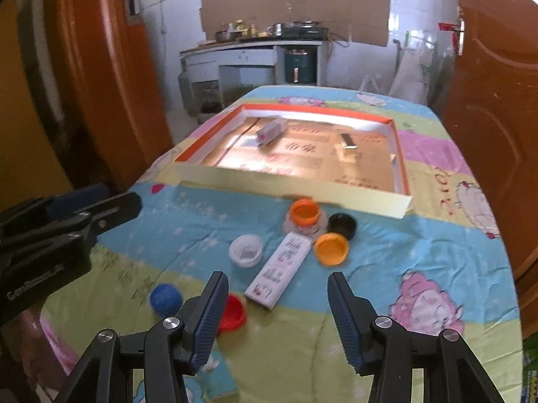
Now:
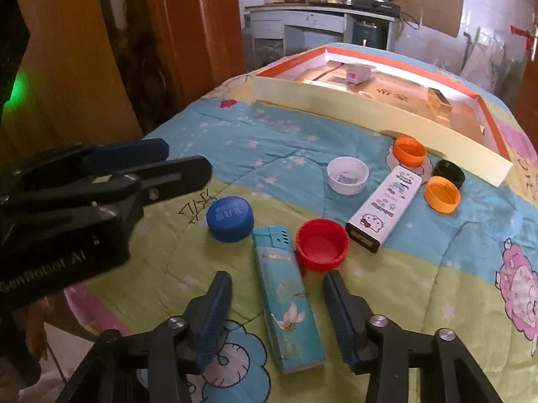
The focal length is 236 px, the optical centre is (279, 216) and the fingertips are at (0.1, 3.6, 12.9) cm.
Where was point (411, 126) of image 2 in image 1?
[305, 188]
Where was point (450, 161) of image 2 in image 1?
[344, 212]
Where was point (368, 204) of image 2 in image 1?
[260, 275]
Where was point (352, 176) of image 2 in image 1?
[252, 250]
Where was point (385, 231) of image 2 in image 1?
[274, 295]
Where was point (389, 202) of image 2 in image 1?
[277, 270]
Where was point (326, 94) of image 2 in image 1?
[230, 175]
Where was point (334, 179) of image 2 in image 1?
[236, 256]
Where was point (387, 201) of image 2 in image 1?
[275, 270]
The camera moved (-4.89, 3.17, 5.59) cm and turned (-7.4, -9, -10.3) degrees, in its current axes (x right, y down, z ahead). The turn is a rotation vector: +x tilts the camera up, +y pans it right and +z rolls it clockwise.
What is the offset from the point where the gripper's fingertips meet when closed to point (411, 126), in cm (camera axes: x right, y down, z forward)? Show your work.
Match in image 1: (305, 188)
Lens distortion: too large to triangulate
Depth by eye ≈ 18.6 cm
Right of the camera ≈ 12.5 cm
Down from the camera ≈ -8.5 cm
Offset = (right, down, depth) − fingertips = (12.5, -8.5, 18.6) − (0.1, 3.6, 12.9) = (12.4, -12.1, 5.7) cm
Between the fingers? no
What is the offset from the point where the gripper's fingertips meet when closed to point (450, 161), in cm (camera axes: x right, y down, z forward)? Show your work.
Match in image 1: (344, 212)
Lens distortion: too large to triangulate
Depth by eye ≈ 16.6 cm
Right of the camera ≈ 15.3 cm
Down from the camera ≈ -4.9 cm
Offset = (right, down, depth) − fingertips = (15.3, -4.9, 16.6) − (0.1, 3.6, 12.9) = (15.2, -8.5, 3.7) cm
Between the fingers? no
